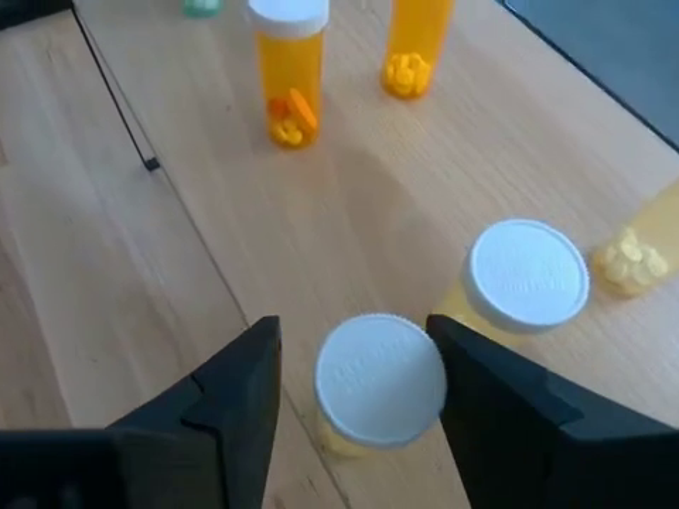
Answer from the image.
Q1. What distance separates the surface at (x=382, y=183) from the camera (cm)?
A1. 19.1

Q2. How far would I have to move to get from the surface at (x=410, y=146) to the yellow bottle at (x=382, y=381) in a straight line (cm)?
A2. 13.4

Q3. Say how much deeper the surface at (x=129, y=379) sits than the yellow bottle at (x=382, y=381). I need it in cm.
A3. 19.7

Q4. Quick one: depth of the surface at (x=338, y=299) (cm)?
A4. 16.5

